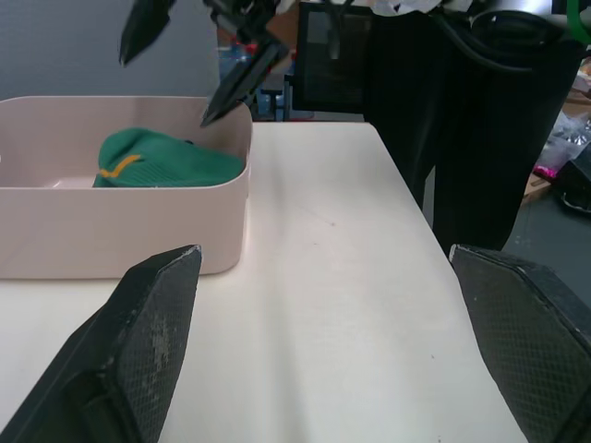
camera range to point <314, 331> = 27.6 cm.
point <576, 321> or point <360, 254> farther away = Point <360, 254>.
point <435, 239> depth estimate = 36.7 cm.
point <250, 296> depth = 30.0 cm.
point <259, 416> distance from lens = 22.5 cm.
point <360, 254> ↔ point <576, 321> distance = 28.4 cm.
